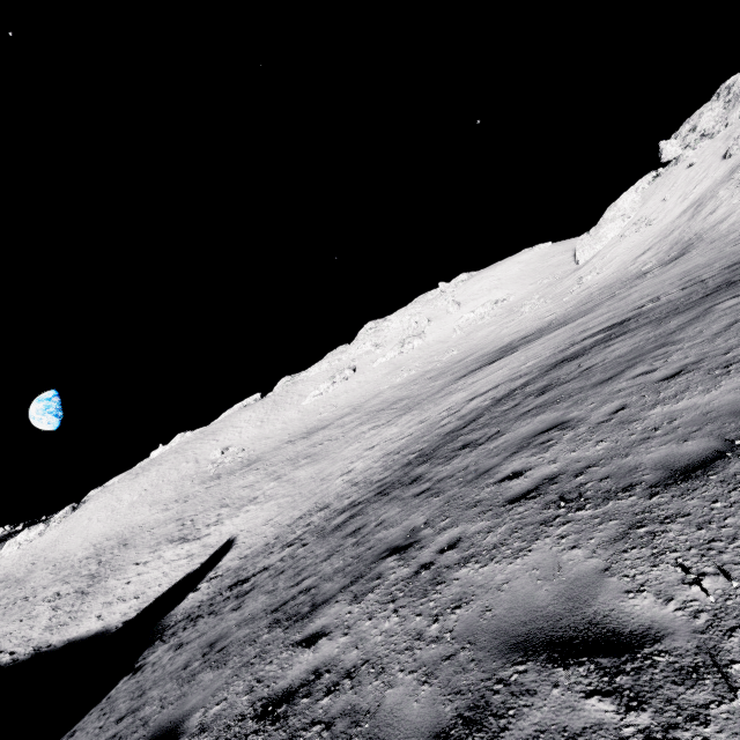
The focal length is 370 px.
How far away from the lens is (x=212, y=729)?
4.59m

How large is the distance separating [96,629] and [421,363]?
49917 mm

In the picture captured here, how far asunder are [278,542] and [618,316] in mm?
21503

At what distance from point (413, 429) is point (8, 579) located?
6579cm

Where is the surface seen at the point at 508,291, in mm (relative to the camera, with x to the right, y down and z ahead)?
(24974, -14106, 66875)

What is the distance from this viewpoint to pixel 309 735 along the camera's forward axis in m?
3.42

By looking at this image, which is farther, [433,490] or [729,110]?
[729,110]

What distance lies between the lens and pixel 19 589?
46.4 meters

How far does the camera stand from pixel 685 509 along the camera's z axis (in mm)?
3395

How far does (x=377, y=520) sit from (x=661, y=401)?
267 inches

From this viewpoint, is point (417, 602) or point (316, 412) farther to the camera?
point (316, 412)

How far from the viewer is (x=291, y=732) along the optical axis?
3625 mm

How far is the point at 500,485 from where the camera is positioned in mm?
6621

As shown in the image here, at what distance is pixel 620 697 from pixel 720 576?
115cm

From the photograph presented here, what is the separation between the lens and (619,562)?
10.5 ft

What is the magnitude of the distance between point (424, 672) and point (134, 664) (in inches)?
672

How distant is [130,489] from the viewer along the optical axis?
65.8 metres

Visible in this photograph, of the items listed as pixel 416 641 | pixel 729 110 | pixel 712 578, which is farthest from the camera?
pixel 729 110

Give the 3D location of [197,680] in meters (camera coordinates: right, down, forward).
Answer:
(-3.18, 5.70, 6.80)

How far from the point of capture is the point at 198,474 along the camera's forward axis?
6047 centimetres

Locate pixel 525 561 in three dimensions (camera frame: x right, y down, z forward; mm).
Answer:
(1686, 2075, 4012)

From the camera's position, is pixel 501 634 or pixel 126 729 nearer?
pixel 501 634

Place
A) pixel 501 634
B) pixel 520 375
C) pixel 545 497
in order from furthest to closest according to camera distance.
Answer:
1. pixel 520 375
2. pixel 545 497
3. pixel 501 634
